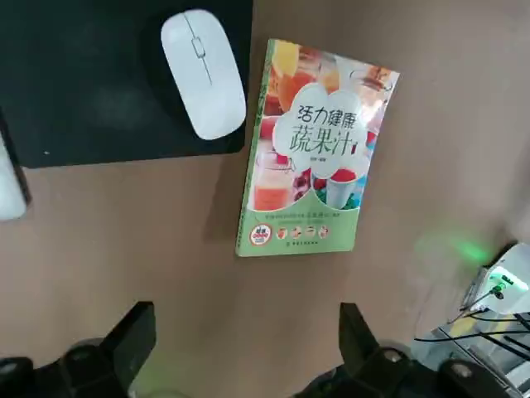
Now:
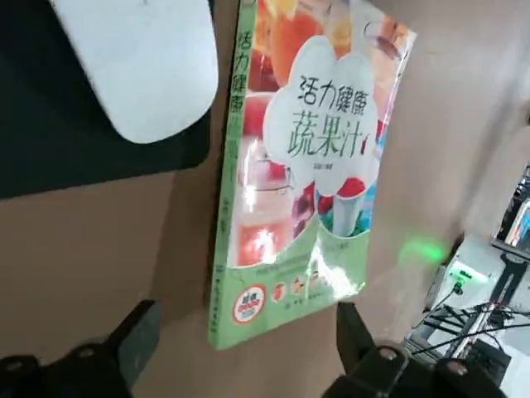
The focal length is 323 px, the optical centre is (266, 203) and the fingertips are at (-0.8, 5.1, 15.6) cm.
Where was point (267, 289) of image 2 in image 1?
[273, 229]
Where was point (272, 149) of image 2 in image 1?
[278, 146]
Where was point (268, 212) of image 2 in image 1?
[275, 182]
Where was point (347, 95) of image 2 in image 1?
[337, 115]
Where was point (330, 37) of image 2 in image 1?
[321, 82]
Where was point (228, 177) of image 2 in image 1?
[251, 160]
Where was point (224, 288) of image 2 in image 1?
[245, 220]
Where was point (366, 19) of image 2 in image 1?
[351, 69]
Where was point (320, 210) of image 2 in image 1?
[316, 187]
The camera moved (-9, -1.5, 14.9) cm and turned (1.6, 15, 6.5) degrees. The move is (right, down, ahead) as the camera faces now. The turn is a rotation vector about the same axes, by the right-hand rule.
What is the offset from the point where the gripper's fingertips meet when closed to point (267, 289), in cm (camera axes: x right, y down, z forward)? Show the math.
In image 1: (273, 229)
Lens distortion: small
With the camera's turn undone = (273, 229) rotated by (-1.6, -15, -6.5) degrees = (191, 243)
Disparity in x = 191 - 267 = -76 px
Pixels from centre = 191 - 266 = -75 px
Depth = (focal length * move right - pixels from centre * move ahead) / disparity = (323 * (-9) - (-75) * 14.9) / (-76) = (-2907 - (-1117.5)) / (-76) = -1789.5 / (-76) = 23.5 cm
Right of the camera = (x - centre x) * depth / focal length = (267 - 266) * 23.5 / 323 = 0.1 cm
Down from the camera = (y - centre y) * depth / focal length = (289 - 203) * 23.5 / 323 = 6.3 cm
From the fingertips = (right, down, depth) - fingertips = (0.1, 6.3, 23.5) - (-0.8, 5.1, 15.6) = (0.9, 1.2, 7.9) cm
Between the fingers? no
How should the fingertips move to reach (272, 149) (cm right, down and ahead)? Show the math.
In image 1: (278, 146)
Lens distortion: small
With the camera's turn undone = (278, 146) rotated by (-1.6, -15, -6.5) degrees = (186, 158)
Disparity in x = 186 - 272 = -86 px
Pixels from centre = 186 - 266 = -80 px
Depth = (focal length * move right - pixels from centre * move ahead) / disparity = (323 * (-9) - (-80) * 14.9) / (-86) = (-2907 - (-1192)) / (-86) = -1715 / (-86) = 19.9 cm
Right of the camera = (x - centre x) * depth / focal length = (272 - 266) * 19.9 / 323 = 0.4 cm
Down from the camera = (y - centre y) * depth / focal length = (149 - 203) * 19.9 / 323 = -3.3 cm
From the fingertips = (right, down, depth) - fingertips = (0.4, -3.3, 19.9) - (-0.8, 5.1, 15.6) = (1.2, -8.4, 4.3) cm
Between the fingers? no
